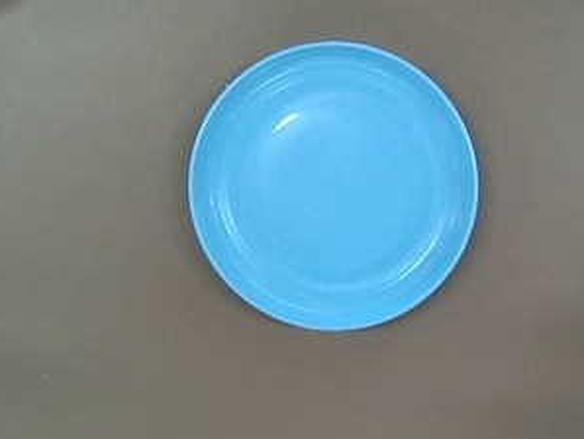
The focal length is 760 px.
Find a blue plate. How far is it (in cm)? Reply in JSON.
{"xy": [334, 183], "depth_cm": 54.3}
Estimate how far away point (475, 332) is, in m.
0.56
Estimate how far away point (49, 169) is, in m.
0.55
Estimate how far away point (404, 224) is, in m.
0.55
